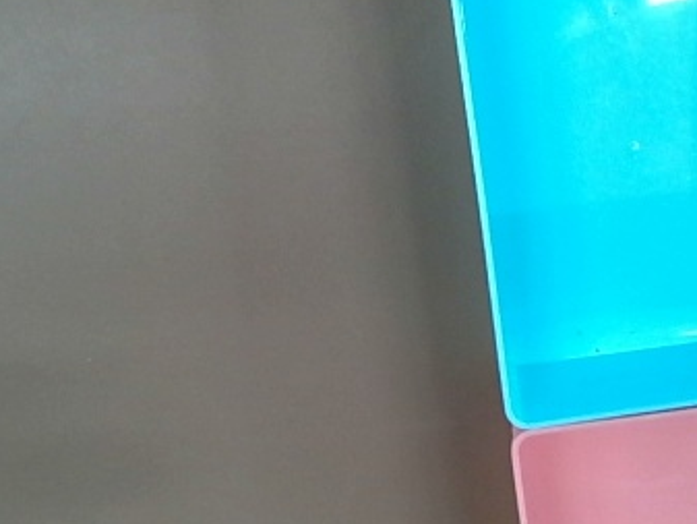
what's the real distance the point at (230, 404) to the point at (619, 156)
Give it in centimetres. I'd say 33.4 cm.
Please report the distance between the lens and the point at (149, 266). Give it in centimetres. About 59.0 cm from the camera.
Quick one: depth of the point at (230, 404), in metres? Somewhere near 0.600 m.
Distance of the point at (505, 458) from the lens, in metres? Approximately 0.584 m.
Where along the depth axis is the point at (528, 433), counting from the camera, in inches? 18.9 in or so.
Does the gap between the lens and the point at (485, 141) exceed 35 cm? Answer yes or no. Yes.
